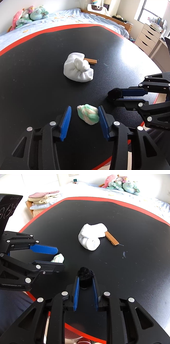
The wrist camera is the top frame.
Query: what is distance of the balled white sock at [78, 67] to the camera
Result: 5.1 inches
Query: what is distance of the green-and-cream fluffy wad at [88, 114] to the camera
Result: 4.4 inches
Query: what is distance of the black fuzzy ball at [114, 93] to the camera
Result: 5.2 inches
